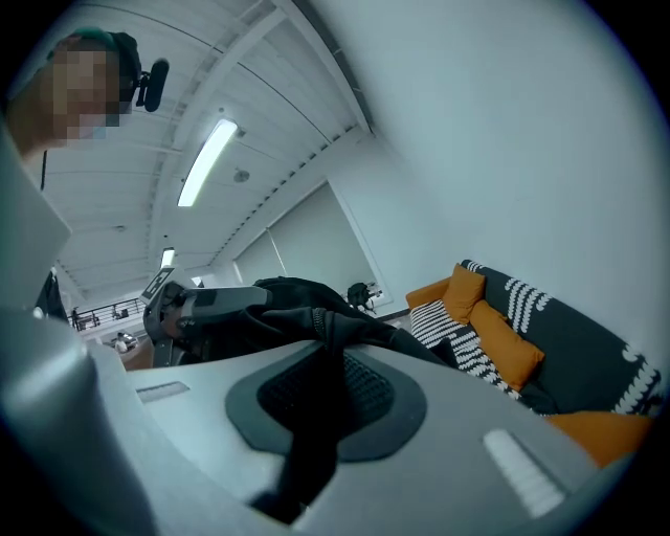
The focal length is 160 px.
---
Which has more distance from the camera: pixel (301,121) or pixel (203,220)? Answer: Pixel (203,220) sits farther back.
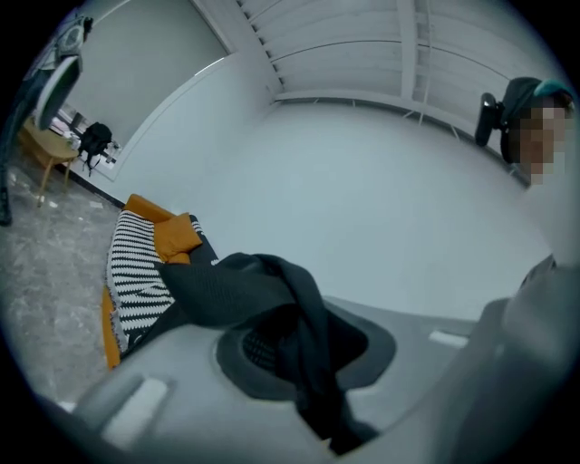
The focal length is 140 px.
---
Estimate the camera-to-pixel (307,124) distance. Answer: The depth is 1.34 meters.
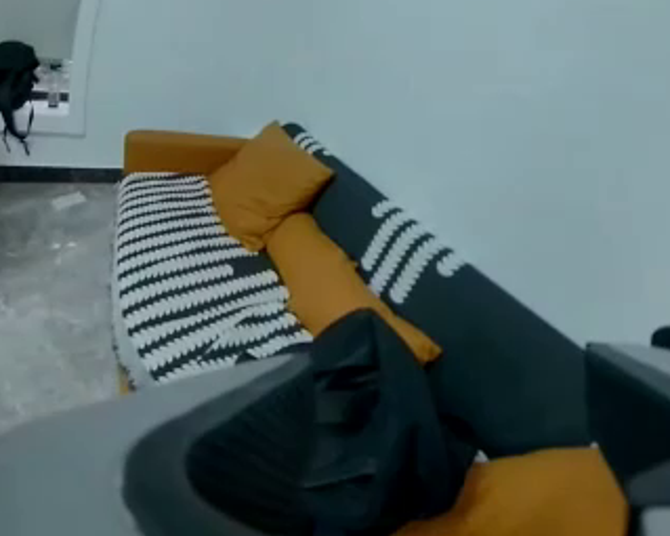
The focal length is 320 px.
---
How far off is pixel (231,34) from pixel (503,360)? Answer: About 2.03 meters.
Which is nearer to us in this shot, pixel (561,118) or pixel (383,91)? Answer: I'd say pixel (561,118).
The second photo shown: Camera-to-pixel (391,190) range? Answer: I'd estimate 0.77 meters.
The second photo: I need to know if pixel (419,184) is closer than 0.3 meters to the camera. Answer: No
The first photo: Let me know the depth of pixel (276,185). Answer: Estimated at 2.72 meters.
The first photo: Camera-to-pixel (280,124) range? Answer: Maybe 1.51 meters.
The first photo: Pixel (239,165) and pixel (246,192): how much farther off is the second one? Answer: 0.66 meters more distance.
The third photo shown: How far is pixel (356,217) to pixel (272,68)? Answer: approx 1.27 meters
